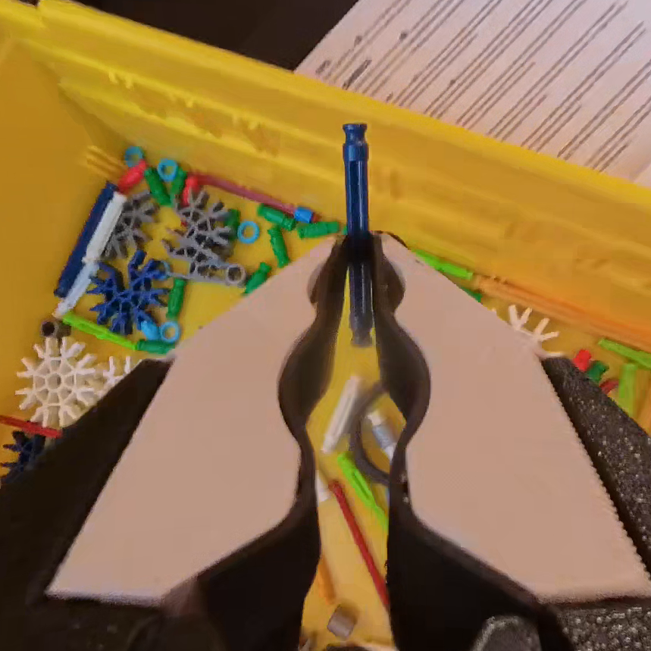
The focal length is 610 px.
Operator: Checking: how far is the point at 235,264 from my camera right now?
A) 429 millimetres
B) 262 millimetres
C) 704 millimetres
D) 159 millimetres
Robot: B
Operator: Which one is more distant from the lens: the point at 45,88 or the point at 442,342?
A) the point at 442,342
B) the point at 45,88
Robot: B
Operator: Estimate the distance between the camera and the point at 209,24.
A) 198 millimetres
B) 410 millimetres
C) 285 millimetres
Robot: C
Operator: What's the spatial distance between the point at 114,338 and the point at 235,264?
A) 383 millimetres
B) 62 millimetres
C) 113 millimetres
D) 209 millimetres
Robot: B
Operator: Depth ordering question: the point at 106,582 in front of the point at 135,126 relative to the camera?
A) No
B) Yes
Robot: B
